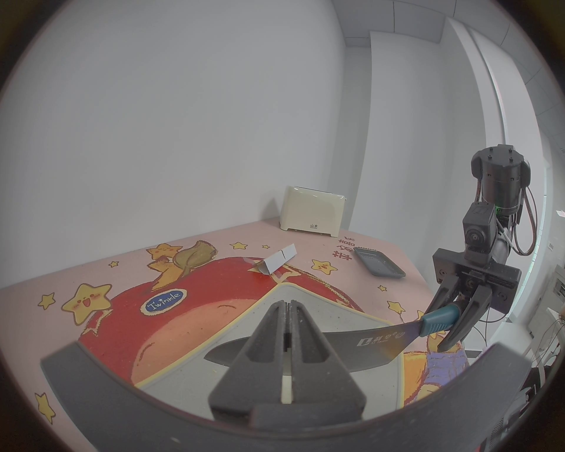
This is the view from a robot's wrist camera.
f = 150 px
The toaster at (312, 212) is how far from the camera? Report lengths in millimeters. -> 552
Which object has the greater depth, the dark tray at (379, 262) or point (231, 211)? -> point (231, 211)
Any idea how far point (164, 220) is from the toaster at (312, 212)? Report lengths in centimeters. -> 45
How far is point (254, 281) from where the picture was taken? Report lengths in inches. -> 10
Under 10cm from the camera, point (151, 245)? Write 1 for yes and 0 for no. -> 0
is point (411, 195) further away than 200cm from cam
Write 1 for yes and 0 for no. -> 0
